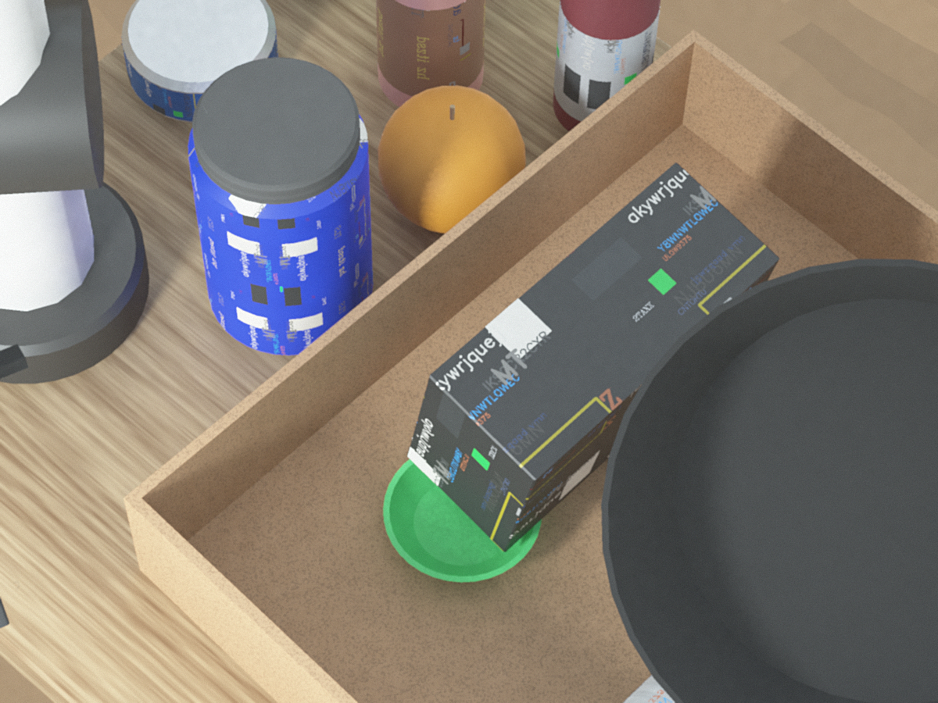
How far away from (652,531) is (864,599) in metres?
0.098

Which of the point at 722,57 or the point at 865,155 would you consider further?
the point at 865,155

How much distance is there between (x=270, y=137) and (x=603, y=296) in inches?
6.93

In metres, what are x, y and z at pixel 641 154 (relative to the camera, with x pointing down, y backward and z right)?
(-0.108, -1.325, 0.094)

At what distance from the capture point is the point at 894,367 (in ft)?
3.397

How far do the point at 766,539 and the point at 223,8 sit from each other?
0.469 m

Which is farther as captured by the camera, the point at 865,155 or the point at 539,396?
the point at 865,155

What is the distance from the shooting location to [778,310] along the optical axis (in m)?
1.024

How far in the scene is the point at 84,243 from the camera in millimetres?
1228

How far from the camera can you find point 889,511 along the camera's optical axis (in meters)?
1.052

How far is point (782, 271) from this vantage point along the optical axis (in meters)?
1.291

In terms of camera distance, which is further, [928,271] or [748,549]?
[748,549]

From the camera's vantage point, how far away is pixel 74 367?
1.244 metres

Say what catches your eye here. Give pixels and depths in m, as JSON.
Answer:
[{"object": "can", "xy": [191, 48], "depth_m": 1.324}, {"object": "box", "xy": [578, 355], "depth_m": 1.119}]

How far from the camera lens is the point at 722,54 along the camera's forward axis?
1.276m

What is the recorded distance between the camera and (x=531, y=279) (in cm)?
128.6

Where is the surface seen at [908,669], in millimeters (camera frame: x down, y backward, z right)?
(141, -1069, 195)

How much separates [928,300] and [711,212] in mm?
164
